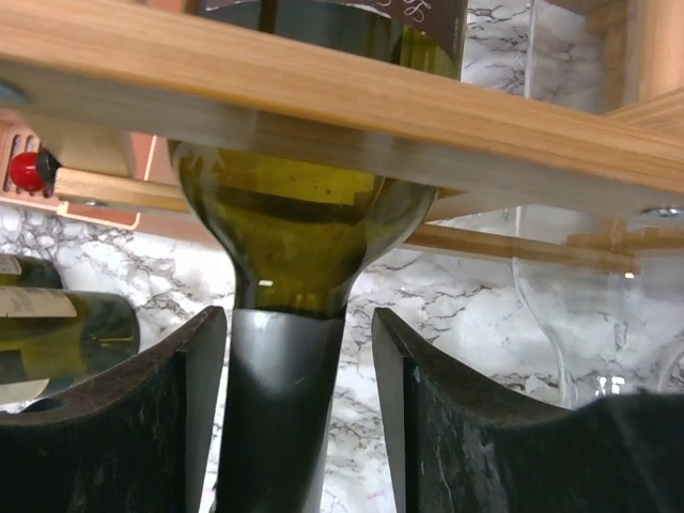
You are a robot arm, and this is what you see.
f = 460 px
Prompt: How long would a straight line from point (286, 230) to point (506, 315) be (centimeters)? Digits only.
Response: 16.8

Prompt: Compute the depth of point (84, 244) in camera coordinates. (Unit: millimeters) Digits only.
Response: 384

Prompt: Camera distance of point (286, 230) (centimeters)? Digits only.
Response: 10.3

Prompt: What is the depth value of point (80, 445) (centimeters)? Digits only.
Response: 5.3

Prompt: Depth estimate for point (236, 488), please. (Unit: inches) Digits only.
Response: 4.1

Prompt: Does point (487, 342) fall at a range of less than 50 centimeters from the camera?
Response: Yes

